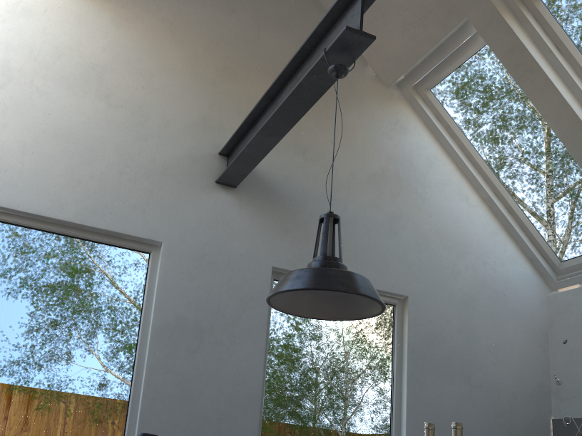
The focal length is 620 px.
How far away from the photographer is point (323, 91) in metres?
2.91

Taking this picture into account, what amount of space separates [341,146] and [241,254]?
3.67 feet

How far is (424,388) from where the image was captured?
4.01 metres

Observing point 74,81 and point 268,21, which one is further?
point 268,21

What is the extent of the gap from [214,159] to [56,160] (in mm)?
952

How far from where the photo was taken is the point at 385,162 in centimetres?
447

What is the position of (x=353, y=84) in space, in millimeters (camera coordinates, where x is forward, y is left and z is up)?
(4575, -438, 926)

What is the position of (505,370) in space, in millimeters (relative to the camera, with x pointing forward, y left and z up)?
(4334, -1441, -1039)

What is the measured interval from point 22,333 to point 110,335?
47 centimetres

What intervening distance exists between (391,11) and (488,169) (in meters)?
1.30

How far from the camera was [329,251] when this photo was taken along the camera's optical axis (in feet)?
7.70

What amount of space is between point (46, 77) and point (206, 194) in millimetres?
1140

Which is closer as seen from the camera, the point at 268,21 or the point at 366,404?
the point at 366,404

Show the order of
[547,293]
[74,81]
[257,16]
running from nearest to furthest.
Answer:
[74,81] → [257,16] → [547,293]

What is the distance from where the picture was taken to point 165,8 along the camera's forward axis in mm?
4110

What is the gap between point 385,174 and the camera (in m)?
4.44

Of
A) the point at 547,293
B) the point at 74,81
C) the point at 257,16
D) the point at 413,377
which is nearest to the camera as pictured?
the point at 74,81

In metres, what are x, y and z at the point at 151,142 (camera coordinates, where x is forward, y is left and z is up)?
(3.75, 0.83, 0.45)

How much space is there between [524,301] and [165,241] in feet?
8.62

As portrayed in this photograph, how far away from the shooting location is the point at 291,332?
150 inches

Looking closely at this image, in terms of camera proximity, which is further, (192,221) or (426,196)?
(426,196)

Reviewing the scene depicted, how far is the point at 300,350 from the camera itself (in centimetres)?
380

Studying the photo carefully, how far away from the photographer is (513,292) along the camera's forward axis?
4.59m
